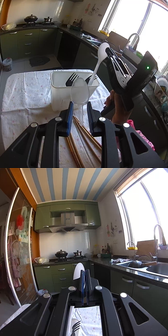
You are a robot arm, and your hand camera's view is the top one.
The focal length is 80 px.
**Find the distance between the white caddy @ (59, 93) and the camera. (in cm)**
20.3 centimetres

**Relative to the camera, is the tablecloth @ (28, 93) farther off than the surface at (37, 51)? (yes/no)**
no

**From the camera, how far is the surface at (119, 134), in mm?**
64 millimetres

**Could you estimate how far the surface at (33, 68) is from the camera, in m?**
1.354 metres

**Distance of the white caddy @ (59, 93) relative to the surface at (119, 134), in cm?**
17.4 centimetres

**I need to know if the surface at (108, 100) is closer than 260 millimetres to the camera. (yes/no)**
yes

